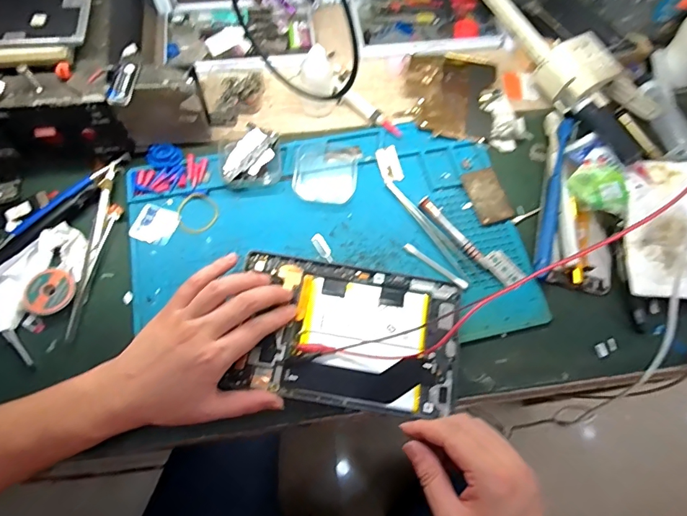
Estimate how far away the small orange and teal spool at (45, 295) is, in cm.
41.8
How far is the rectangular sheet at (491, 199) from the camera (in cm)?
47.4
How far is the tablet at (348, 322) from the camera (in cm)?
40.8
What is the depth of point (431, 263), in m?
0.438
